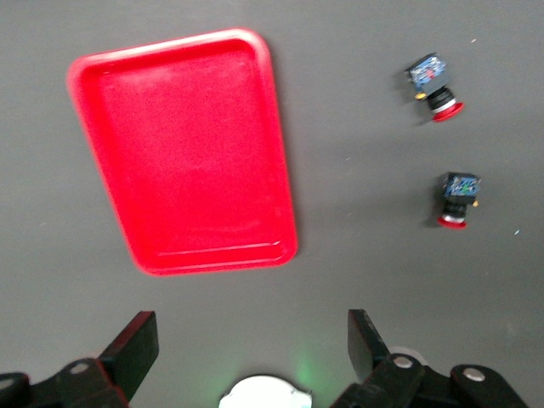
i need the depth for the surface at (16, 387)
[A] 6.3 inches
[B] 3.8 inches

B

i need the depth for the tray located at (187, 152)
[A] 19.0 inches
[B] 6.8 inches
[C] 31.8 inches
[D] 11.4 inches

A

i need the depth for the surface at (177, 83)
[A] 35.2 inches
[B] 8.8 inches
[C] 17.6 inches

C

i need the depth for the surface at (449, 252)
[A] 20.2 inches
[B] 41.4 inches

A

